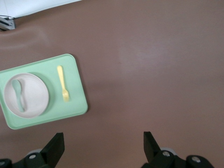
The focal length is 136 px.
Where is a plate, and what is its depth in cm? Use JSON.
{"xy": [33, 96], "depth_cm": 59.2}
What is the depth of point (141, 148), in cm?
59.4
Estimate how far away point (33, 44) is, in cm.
57.2
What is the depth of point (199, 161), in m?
0.09
